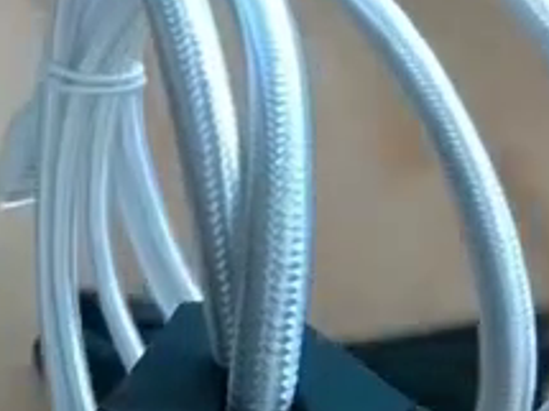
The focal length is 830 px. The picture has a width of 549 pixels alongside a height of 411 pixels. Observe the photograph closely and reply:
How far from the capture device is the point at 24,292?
0.240 meters

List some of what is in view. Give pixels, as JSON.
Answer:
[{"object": "white coiled cable", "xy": [453, 136]}]

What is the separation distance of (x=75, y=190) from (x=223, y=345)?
0.064m

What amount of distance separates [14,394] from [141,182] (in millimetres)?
105

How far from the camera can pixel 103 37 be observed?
0.124m

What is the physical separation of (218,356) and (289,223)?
16mm

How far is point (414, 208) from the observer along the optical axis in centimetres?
25.6

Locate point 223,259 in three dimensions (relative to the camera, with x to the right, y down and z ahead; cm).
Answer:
(-0.5, 0.5, 8.4)

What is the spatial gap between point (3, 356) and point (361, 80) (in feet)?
0.470

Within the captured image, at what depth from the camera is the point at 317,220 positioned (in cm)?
25.4

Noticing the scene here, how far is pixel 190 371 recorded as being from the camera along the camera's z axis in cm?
8.3

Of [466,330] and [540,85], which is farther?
[540,85]

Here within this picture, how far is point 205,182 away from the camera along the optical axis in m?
0.085

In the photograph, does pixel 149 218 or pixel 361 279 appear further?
pixel 361 279

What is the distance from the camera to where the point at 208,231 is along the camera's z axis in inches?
3.35

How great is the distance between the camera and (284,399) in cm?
8.0

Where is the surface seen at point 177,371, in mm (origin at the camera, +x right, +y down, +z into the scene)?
(-10, 17, 83)
